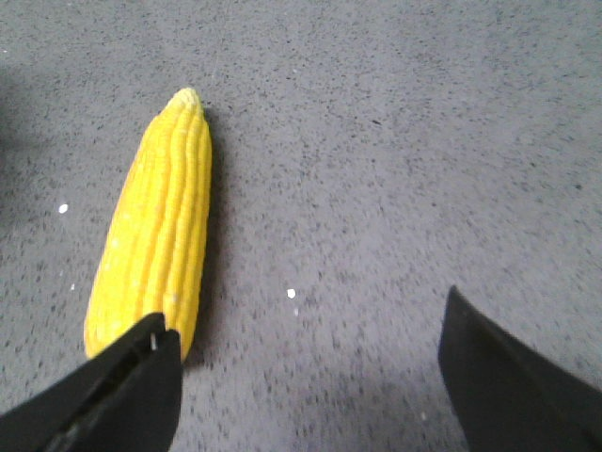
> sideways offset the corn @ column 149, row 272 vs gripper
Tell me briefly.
Approximately 0.074 m to the left.
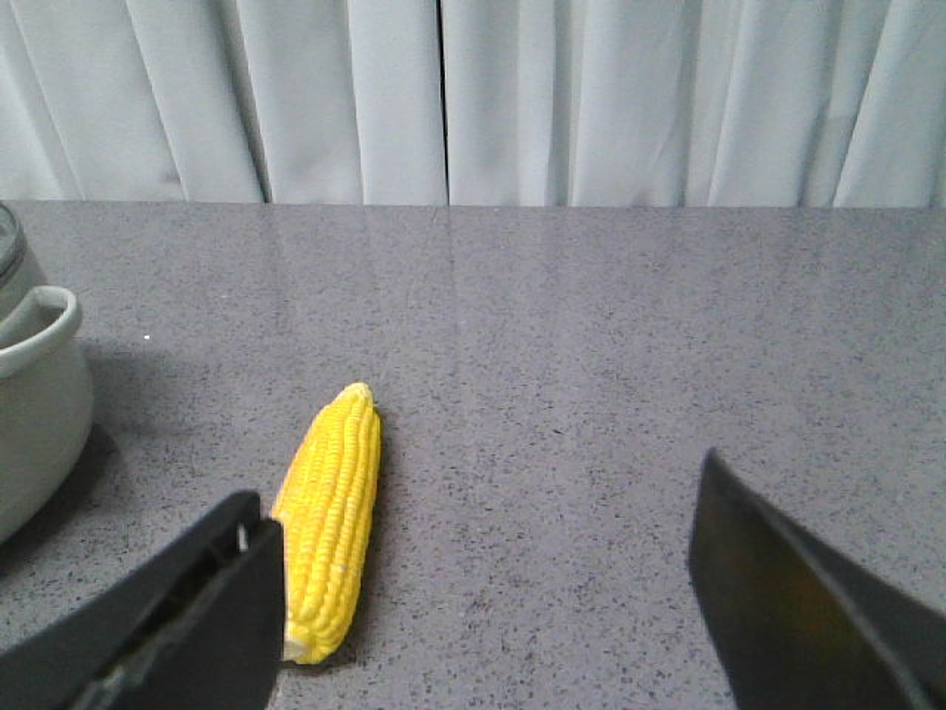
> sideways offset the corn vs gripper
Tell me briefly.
Approximately 0.073 m to the left.
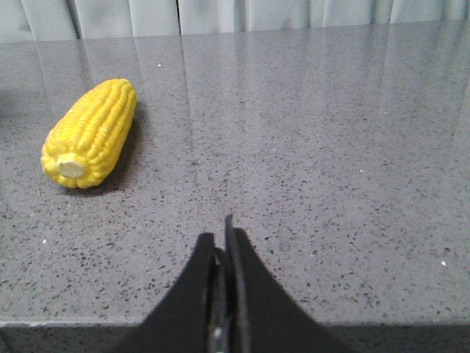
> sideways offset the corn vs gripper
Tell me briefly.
Approximately 0.095 m to the left.
